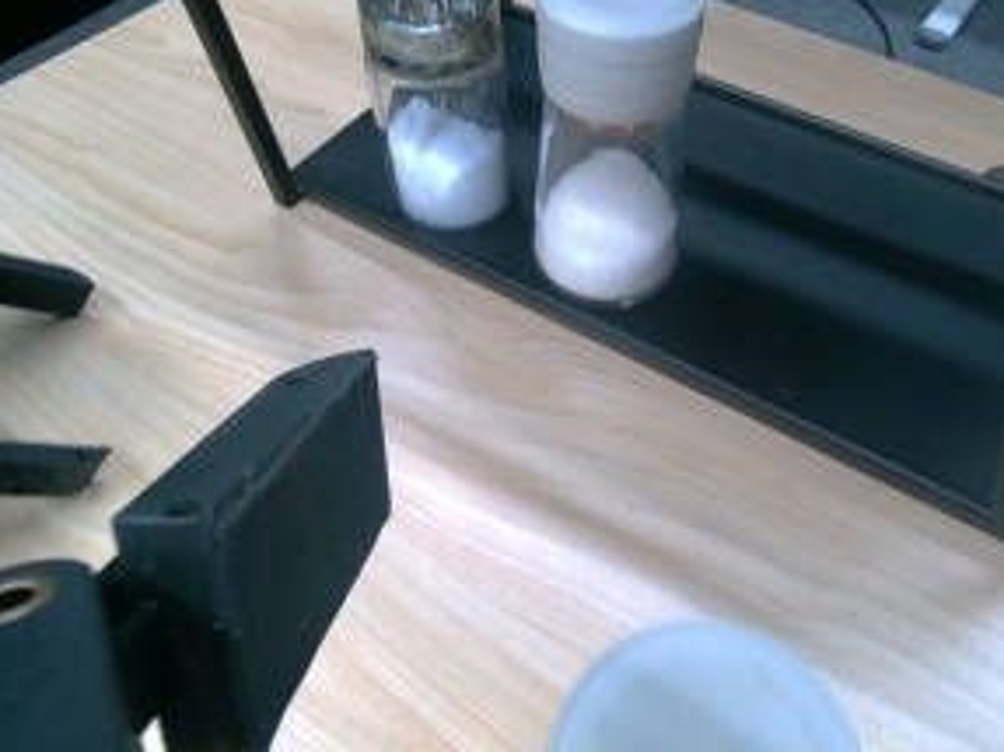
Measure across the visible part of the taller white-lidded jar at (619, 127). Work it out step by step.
Physical size ≈ 5.0 cm
Endpoints: (545, 120), (681, 134)
Size in the image = √((681 - 545)² + (134 - 120)²) = 137 px
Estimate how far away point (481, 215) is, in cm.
36.3
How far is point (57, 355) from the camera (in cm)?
32.7
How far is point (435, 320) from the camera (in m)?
0.349
